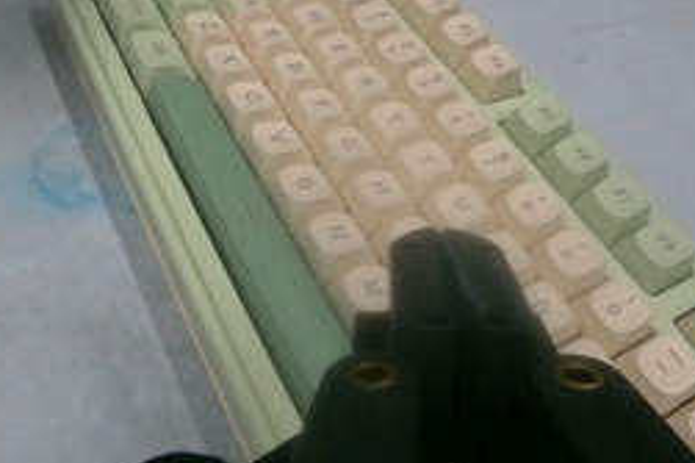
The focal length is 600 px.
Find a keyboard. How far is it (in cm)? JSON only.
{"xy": [330, 120], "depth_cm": 18.5}
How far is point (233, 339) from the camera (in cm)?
14.5
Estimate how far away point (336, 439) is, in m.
0.063
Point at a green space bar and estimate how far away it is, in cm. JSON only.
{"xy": [297, 325], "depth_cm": 14.2}
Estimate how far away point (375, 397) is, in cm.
6.9
